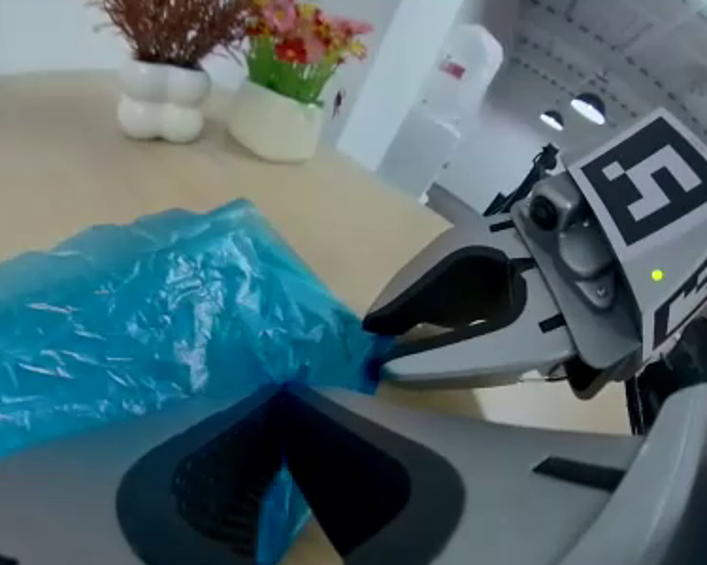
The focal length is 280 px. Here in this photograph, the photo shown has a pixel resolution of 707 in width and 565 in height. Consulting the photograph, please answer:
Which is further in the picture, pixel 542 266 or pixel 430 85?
pixel 430 85

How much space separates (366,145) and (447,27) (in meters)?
0.582

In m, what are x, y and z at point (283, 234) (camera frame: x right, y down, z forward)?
(-0.055, -0.038, 0.219)

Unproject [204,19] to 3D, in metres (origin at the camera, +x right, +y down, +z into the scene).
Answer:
(-0.120, -0.233, 0.163)

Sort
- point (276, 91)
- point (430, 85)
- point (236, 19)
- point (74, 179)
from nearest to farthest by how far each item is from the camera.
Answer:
1. point (74, 179)
2. point (236, 19)
3. point (276, 91)
4. point (430, 85)

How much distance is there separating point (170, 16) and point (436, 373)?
0.328m

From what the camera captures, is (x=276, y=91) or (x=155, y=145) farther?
(x=276, y=91)

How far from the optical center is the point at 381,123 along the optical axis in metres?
0.958

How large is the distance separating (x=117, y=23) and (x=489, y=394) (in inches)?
17.20

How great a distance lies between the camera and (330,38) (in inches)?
8.24

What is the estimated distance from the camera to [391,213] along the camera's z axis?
34.7 centimetres

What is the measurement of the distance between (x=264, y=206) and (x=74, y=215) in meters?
0.152

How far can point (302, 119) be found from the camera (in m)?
0.288

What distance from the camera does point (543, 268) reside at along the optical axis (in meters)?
0.141

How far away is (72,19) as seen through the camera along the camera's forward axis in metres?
0.190

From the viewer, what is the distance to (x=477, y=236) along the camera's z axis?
169 mm

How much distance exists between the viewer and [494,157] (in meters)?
3.471

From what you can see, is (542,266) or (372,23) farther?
(372,23)

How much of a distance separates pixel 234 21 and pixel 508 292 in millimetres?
314

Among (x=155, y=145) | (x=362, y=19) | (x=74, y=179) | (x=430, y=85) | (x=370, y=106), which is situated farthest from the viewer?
(x=430, y=85)

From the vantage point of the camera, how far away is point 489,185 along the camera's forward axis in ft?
12.026

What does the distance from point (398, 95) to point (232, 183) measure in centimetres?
93.9

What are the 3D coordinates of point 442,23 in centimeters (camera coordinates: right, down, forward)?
(37.4, -90.4, 78.7)
